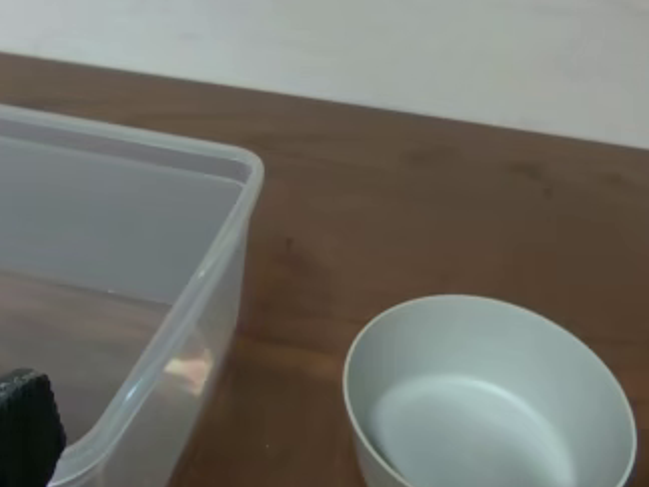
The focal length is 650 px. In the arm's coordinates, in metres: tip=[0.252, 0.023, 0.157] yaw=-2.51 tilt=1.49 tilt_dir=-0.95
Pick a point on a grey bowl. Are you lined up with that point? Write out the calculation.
Grey bowl: at (485, 417)
Spot straight below the gripper: below the picture
Error right in the picture: about 0.071 m
Error up in the picture: about 0.154 m
Picture right, in the arm's axes = (cos(yaw), sin(yaw)) = (cos(-2.51), sin(-2.51)) = (-0.807, -0.590)
Picture up, in the arm's axes = (-sin(yaw), cos(yaw)) = (0.590, -0.807)
Move = error right * picture right + error up * picture up = 0.071 * (-0.807, -0.590) + 0.154 * (0.590, -0.807) = (0.034, -0.166) m
Target = tip + move = (0.252, 0.023) + (0.034, -0.166) = (0.286, -0.143) m
Distance to move = sqrt(0.034^2 + (-0.166)^2) = 0.169 m
Lined up (within 0.02 m)? 0.169 >= 0.02, so no
